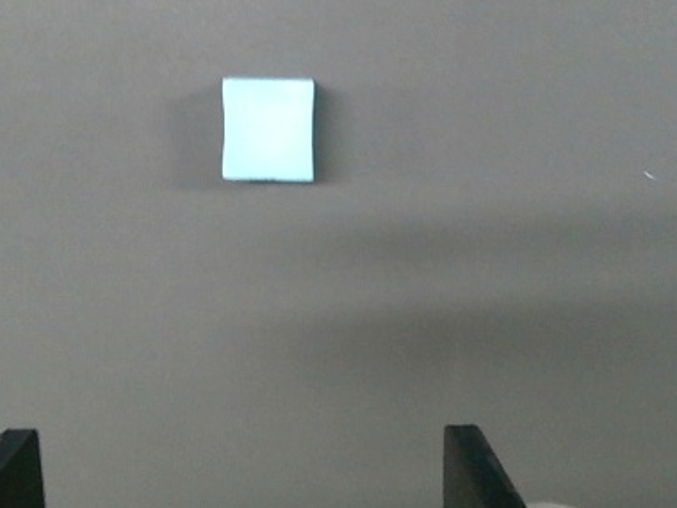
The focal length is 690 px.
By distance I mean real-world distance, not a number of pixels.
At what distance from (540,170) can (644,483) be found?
26.7cm

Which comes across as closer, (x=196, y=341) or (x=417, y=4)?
(x=417, y=4)

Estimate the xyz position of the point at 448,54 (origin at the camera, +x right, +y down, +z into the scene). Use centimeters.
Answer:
(7.6, -13.9, 47.7)

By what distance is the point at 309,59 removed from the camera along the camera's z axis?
1.554 ft

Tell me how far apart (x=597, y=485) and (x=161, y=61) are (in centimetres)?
46.5

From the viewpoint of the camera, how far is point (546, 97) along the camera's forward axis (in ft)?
1.60

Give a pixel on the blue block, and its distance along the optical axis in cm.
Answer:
(268, 129), 44.0 cm

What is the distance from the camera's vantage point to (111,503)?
0.56 meters

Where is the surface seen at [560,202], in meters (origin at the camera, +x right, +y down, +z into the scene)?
(0.159, -0.038, 0.507)

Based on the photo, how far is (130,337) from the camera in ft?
1.71

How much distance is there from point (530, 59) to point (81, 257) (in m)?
0.35

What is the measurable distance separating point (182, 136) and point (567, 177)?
27.7 cm

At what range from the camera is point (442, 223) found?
0.51 metres

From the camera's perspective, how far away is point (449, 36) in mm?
474

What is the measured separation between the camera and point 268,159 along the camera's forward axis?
0.45 meters

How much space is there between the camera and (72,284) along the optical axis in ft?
1.66

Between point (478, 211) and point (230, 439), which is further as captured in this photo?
point (230, 439)

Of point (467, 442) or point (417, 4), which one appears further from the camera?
point (417, 4)
